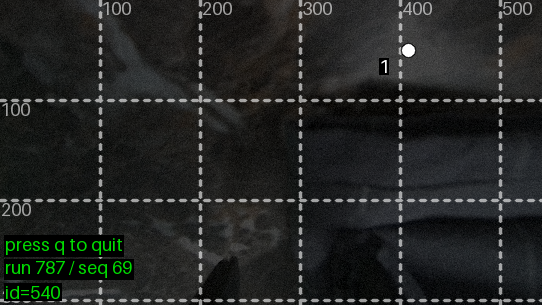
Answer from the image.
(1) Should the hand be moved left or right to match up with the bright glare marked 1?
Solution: Right.
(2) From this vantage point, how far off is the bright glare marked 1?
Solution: 0.061 m.
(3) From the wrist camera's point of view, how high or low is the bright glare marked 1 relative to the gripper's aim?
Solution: Up by 0.075 m.
